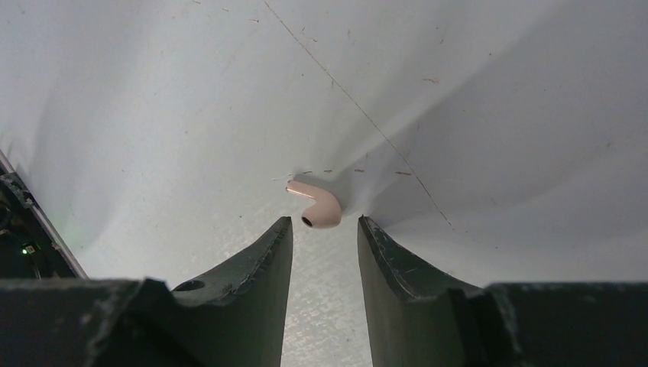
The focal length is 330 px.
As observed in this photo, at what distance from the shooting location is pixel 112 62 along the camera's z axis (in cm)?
19.6

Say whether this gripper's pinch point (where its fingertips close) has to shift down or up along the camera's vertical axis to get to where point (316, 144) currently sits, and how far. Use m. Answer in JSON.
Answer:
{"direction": "up", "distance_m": 0.035}

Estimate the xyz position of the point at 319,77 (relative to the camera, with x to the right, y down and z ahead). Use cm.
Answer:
(-0.3, -4.5, 13.8)

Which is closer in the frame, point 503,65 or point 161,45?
point 503,65

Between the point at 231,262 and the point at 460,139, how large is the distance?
0.090m

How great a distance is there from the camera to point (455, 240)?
0.435ft

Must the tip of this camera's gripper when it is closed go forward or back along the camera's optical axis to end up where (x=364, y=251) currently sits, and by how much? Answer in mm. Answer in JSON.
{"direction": "back", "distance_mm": 30}

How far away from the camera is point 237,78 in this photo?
15.8 cm

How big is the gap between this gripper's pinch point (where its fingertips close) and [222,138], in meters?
0.073

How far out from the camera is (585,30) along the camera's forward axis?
9.6cm

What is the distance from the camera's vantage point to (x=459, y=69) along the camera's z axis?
0.374ft

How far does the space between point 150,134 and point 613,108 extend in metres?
0.220

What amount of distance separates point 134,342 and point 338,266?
13.6 centimetres

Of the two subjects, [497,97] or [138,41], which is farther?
[138,41]

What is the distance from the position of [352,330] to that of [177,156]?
0.459 ft

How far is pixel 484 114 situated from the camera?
0.376ft

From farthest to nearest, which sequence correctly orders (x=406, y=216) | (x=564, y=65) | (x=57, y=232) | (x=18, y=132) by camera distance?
(x=57, y=232) > (x=18, y=132) > (x=406, y=216) > (x=564, y=65)

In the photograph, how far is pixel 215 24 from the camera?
154 millimetres

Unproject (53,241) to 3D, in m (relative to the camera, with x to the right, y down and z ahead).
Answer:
(-0.258, 0.053, 0.307)

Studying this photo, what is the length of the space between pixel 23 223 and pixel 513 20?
0.401 meters

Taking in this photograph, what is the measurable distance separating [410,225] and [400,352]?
3.02 inches

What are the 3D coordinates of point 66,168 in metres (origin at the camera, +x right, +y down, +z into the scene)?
(-0.206, -0.013, 0.258)

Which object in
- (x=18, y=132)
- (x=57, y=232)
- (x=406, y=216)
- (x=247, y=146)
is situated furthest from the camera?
(x=57, y=232)

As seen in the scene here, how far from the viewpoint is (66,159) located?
0.836 feet

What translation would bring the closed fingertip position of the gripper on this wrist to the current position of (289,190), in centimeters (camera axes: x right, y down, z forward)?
(-1.8, -1.4, 1.3)

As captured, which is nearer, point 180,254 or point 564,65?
point 564,65

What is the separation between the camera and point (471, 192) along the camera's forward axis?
0.408ft
